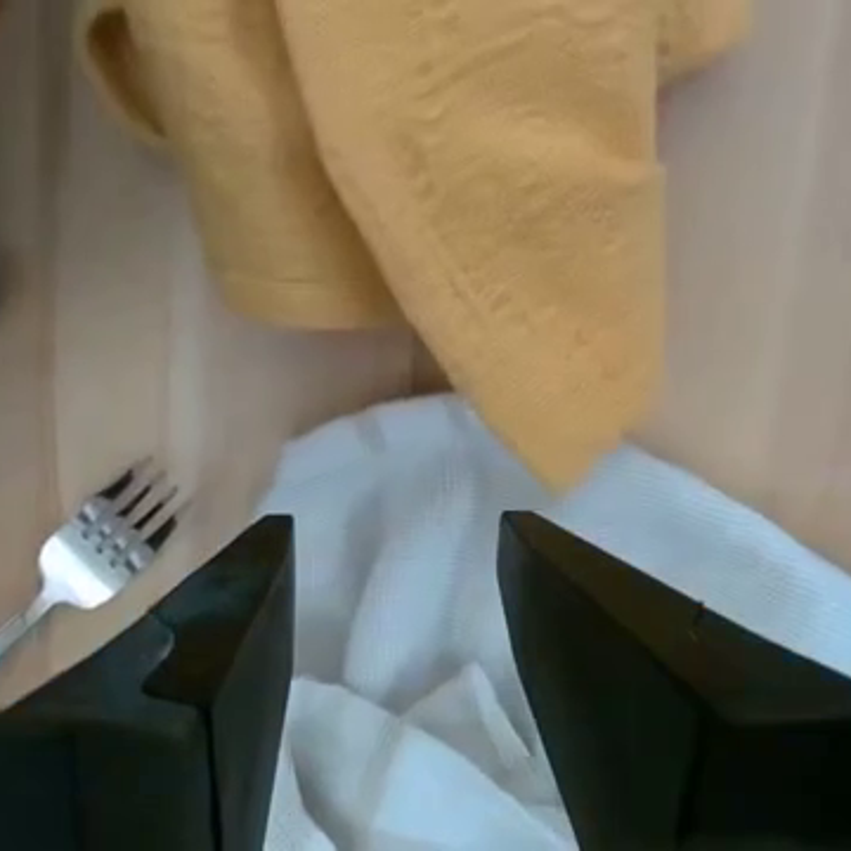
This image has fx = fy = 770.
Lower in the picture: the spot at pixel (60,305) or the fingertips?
The fingertips.
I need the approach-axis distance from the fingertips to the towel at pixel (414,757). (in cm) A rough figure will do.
8 cm.
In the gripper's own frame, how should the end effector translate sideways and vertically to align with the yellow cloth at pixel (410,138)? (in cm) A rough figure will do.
Right 1 cm, up 6 cm.
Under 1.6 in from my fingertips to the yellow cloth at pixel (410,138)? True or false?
False.
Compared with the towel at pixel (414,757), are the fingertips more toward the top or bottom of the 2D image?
Top.
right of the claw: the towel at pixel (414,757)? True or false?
True.
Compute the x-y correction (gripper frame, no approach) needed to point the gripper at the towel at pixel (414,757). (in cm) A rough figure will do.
Right 2 cm, down 12 cm.
